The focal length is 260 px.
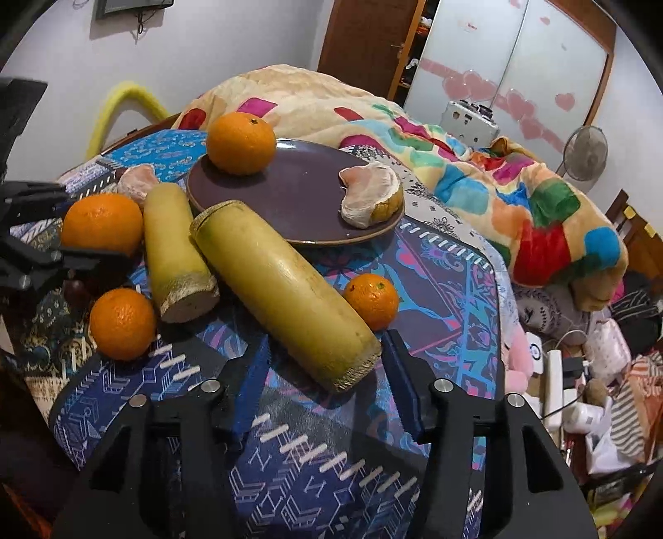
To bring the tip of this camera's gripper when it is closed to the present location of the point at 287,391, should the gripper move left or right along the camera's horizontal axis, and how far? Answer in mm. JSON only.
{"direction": "left", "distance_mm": 19}

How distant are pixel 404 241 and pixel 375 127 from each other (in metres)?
0.374

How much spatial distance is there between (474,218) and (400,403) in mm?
446

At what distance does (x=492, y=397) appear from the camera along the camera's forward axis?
12.6 cm

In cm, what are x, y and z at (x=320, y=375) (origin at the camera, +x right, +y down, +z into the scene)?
(-0.2, 4.4, 10.8)

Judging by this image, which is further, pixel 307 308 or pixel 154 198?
pixel 154 198

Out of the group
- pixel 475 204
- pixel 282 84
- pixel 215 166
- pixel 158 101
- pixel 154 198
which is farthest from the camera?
pixel 158 101

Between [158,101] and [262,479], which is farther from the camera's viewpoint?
[158,101]

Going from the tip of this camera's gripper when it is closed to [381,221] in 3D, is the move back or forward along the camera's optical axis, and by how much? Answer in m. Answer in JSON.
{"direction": "forward", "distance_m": 0.057}

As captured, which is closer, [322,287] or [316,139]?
[322,287]

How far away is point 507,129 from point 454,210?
170.5 cm

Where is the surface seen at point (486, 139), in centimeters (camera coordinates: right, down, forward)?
(100.2, -83.6, 117.9)

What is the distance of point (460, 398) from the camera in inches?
2.55

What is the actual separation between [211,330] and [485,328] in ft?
0.612

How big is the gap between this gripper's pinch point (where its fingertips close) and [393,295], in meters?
0.046

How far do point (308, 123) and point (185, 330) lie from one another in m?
0.502

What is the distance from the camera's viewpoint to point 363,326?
0.372ft

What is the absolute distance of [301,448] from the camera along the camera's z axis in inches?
3.78

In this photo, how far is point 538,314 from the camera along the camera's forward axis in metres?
0.413

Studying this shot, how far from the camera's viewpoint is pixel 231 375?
0.262ft

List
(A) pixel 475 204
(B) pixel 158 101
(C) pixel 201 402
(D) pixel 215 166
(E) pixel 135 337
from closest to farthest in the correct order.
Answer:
(C) pixel 201 402
(E) pixel 135 337
(D) pixel 215 166
(A) pixel 475 204
(B) pixel 158 101

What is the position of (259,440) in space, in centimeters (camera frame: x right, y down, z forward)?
(-2.8, 7.3, 9.4)

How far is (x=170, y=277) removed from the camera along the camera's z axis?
0.107 meters

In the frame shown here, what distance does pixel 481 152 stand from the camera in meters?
0.823

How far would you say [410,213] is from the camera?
0.244 meters

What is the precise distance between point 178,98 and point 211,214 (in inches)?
60.90

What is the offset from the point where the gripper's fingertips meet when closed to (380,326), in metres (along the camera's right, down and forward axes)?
(0.030, -0.008, 0.010)
